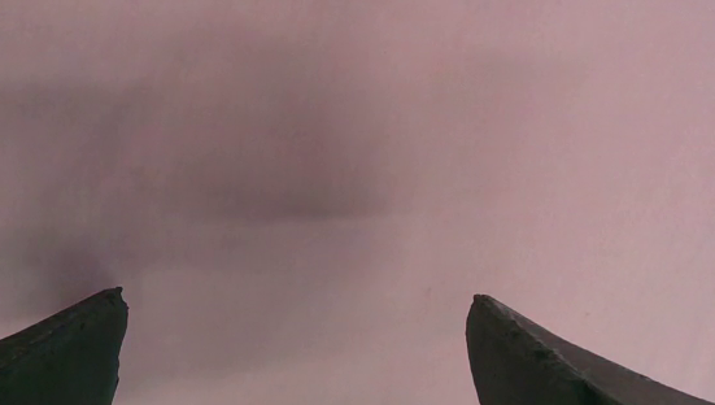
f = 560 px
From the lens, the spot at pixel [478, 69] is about 17 centimetres away.
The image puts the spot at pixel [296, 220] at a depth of 16 centimetres.
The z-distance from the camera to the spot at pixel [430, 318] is 20 centimetres.
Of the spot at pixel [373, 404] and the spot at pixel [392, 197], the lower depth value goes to the spot at pixel [392, 197].
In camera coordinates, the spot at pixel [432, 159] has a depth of 17 centimetres.
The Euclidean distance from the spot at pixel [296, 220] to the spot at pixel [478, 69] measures 7 centimetres.
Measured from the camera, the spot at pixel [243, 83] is 14 centimetres away.
